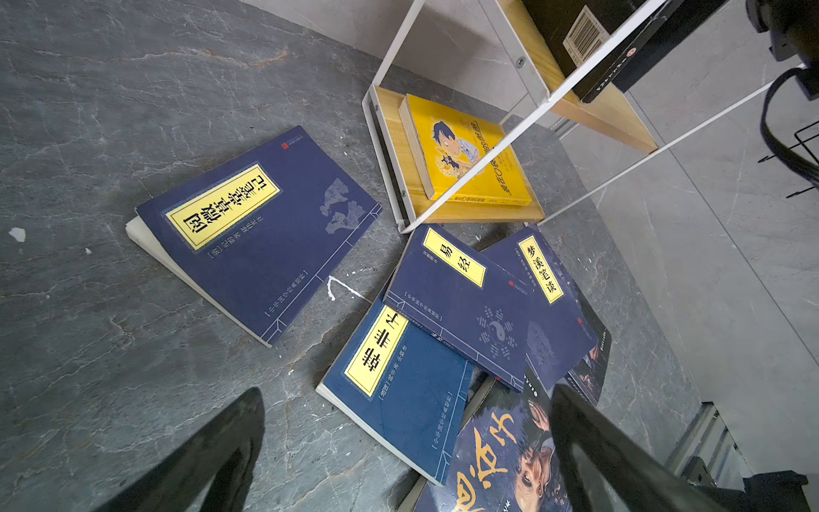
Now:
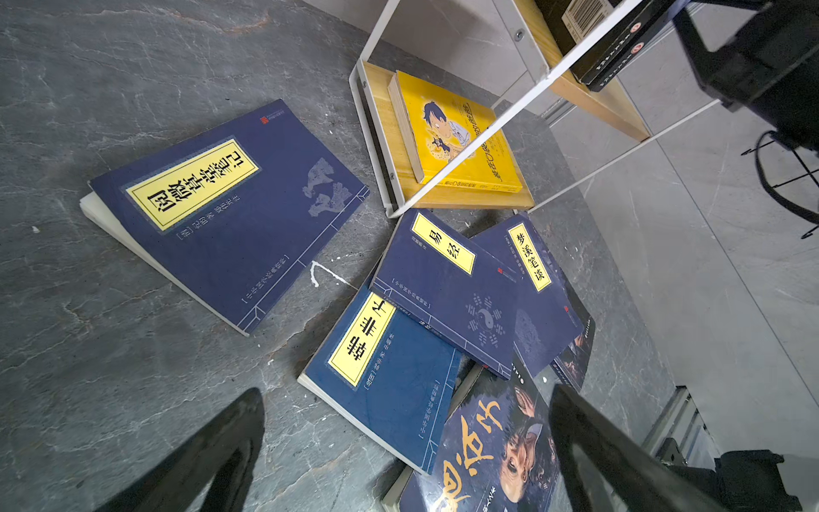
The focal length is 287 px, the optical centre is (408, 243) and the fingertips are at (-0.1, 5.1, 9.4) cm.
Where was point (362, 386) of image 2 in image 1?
[377, 396]
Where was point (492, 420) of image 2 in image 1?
[506, 432]
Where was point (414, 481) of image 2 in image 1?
[428, 491]
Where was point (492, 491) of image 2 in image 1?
[506, 505]
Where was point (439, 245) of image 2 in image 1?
[450, 259]
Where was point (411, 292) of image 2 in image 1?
[423, 305]
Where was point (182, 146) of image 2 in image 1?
[213, 172]
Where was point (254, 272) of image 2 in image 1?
[276, 287]
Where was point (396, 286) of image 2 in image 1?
[408, 299]
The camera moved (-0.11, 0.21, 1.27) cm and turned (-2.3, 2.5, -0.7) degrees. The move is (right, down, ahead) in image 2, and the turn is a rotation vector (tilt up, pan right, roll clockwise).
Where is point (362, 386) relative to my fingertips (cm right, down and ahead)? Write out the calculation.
In image 1: (377, 396)
Lens distortion: small
Corrected for the turn = (377, 396) rotated by (2.3, -2.5, 0.7) degrees = (363, 382)
Disparity in y = 382 - 386 = -4 px, too small to triangulate
Depth ~ 23.3 cm
Right of the camera ~ -3.8 cm
Down from the camera ~ 10.9 cm
Offset = (right, down, depth) - fingertips = (-3.8, 10.9, 23.3) - (-0.1, 5.1, 9.4) = (-3.7, 5.8, 13.9) cm
If I closed now, would that point be between the fingertips? no
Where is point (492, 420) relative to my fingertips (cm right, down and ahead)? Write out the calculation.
In image 1: (506, 432)
Lens distortion: small
Corrected for the turn = (506, 432) rotated by (2.3, -2.5, 0.7) degrees = (488, 415)
Disparity in y = 415 - 420 = -5 px, too small to triangulate
Depth ~ 29.7 cm
Right of the camera ~ 8.7 cm
Down from the camera ~ 17.1 cm
Offset = (right, down, depth) - fingertips = (8.7, 17.1, 29.7) - (-0.1, 5.1, 9.4) = (8.8, 12.0, 20.3) cm
If I closed now, would that point be between the fingertips? no
